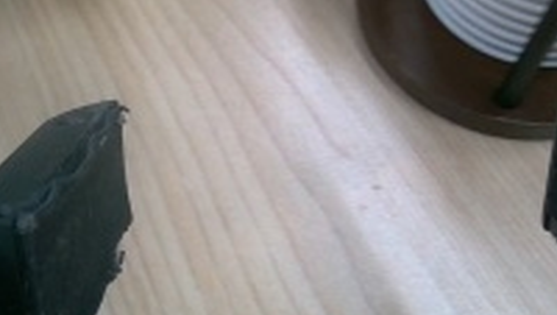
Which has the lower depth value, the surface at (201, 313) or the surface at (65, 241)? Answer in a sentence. The surface at (65, 241) is nearer.
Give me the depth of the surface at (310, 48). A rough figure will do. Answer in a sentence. I'd estimate 21 cm.
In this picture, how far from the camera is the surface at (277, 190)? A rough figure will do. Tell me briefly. Around 19 cm.
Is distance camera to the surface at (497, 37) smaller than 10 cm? No.
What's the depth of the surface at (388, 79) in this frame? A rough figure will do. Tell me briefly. Close to 20 cm.
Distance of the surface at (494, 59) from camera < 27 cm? Yes.
